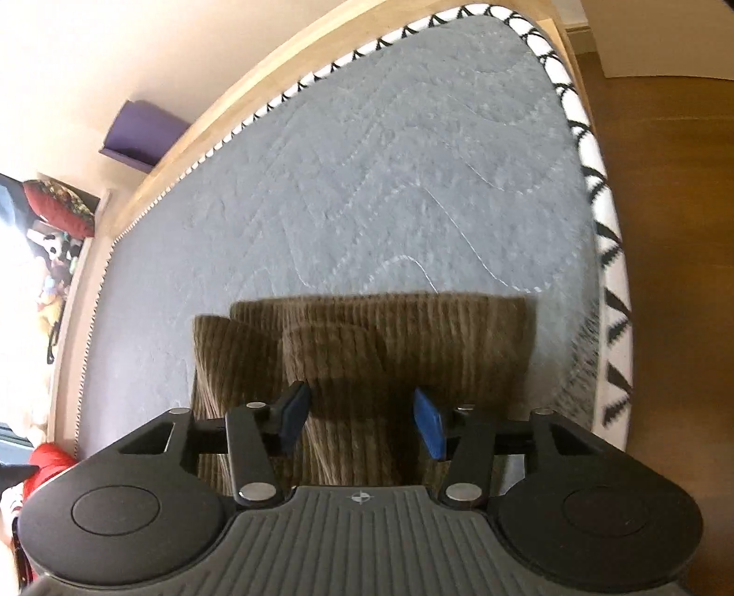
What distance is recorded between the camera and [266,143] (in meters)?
0.361

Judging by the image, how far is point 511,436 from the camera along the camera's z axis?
0.261ft

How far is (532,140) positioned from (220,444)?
19.8 centimetres

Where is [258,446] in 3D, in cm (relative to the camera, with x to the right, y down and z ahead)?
(-2.5, 3.4, 7.2)

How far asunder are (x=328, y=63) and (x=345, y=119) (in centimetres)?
13.0

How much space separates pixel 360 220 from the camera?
0.736 feet

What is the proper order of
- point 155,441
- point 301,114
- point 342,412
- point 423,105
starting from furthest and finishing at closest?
point 301,114 → point 423,105 → point 342,412 → point 155,441

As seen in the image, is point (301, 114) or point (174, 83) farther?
point (174, 83)

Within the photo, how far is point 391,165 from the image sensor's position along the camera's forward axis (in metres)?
0.222

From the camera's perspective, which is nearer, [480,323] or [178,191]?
[480,323]

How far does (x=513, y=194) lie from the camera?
0.161 meters

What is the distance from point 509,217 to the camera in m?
0.159

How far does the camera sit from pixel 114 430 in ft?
1.789

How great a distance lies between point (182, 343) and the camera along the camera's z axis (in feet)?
1.210

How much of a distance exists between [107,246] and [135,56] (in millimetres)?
800

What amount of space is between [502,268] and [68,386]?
1.556 metres

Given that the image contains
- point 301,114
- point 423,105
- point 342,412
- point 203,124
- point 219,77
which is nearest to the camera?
point 342,412

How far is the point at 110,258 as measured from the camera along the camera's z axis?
111.0 centimetres

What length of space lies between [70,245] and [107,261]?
0.236m

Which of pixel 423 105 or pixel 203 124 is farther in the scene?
pixel 203 124

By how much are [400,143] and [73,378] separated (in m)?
1.496

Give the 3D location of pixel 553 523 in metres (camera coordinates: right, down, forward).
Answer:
(0.032, 0.038, 0.043)

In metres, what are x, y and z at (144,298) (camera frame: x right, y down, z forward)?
(-0.407, -0.002, 0.540)
